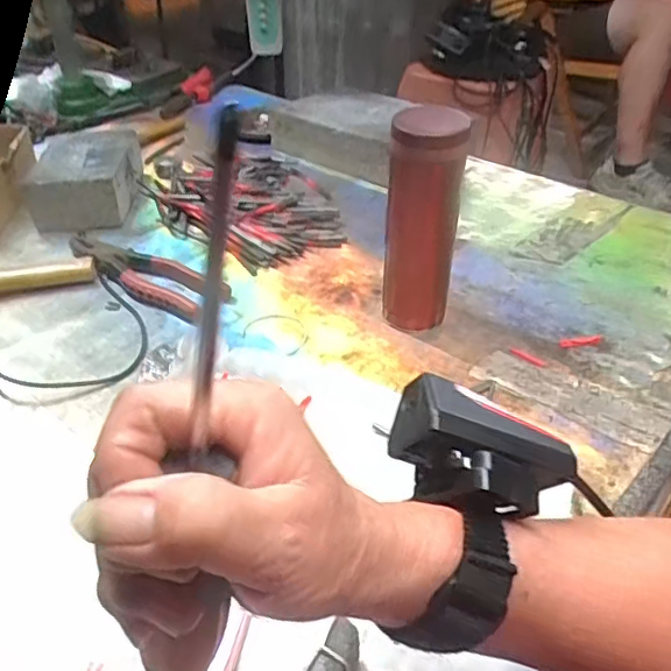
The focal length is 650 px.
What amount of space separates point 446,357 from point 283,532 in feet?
1.338

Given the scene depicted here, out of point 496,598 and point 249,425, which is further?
point 496,598

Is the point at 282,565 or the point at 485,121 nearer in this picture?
the point at 282,565

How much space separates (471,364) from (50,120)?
83.6cm

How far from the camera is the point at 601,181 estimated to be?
210.1 cm

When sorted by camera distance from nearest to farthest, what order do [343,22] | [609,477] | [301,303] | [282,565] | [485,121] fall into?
[282,565] < [609,477] < [301,303] < [485,121] < [343,22]

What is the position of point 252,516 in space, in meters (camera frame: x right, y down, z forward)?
(-0.021, 0.047, 0.169)

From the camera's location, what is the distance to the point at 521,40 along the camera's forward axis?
1626 millimetres

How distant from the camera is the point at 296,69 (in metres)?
1.977

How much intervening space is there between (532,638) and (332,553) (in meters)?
0.099

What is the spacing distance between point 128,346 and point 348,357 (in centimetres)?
19.8

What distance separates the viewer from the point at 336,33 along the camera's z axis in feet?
6.074

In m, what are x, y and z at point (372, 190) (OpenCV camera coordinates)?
(0.048, -0.188, 0.848)

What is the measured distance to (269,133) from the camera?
0.943 m

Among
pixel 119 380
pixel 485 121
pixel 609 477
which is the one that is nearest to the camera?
pixel 609 477

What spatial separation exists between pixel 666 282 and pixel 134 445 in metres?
0.625

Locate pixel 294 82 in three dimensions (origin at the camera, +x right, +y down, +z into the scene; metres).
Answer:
(-0.125, -0.766, 1.980)

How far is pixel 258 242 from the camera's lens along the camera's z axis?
70.8cm

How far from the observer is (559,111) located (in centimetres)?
231.3

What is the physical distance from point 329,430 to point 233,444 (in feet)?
1.032

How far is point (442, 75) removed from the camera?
163.1cm

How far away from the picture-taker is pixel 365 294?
0.648 meters

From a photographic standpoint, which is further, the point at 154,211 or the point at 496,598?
the point at 154,211
